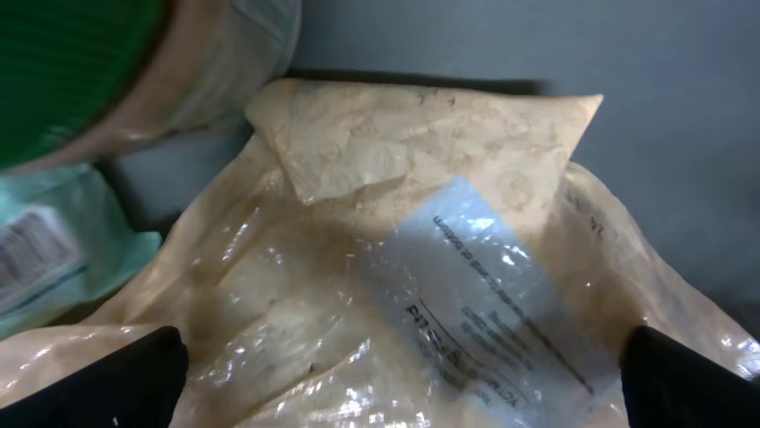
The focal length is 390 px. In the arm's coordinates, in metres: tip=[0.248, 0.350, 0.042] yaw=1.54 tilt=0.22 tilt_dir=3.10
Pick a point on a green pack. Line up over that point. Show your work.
Green pack: pixel (73, 250)
Going straight down, the gripper lands at: (377, 351)
Offset right in the image: about -0.072 m
Offset up in the image: about 0.026 m
Image right, in the arm's axes = (cos(yaw), sin(yaw)) = (cos(1.54), sin(1.54)) = (0.031, 1.000)
Image up, in the arm's axes = (-sin(yaw), cos(yaw)) = (-1.000, 0.031)
Move = offset right * image right + offset up * image up = -0.072 * (0.031, 1.000) + 0.026 * (-1.000, 0.031) = (-0.028, -0.071) m
Goal = tip + move = (0.248, 0.350) + (-0.028, -0.071) = (0.220, 0.279) m
Length of the move = sqrt((-0.028)^2 + (-0.071)^2) = 0.076 m
Already lined up (within 0.02 m)? 0.076 >= 0.02, so no
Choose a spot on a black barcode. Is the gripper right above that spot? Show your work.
Black barcode: pixel (36, 250)
Going straight down, the gripper lands at: (377, 351)
Offset right in the image: about -0.078 m
Offset up in the image: about 0.026 m
Image right, in the arm's axes = (cos(yaw), sin(yaw)) = (cos(1.54), sin(1.54)) = (0.031, 1.000)
Image up, in the arm's axes = (-sin(yaw), cos(yaw)) = (-1.000, 0.031)
Move = offset right * image right + offset up * image up = -0.078 * (0.031, 1.000) + 0.026 * (-1.000, 0.031) = (-0.028, -0.077) m
Goal = tip + move = (0.248, 0.350) + (-0.028, -0.077) = (0.220, 0.273) m
Length of the move = sqrt((-0.028)^2 + (-0.077)^2) = 0.082 m
Lined up (within 0.02 m)? 0.082 >= 0.02, so no
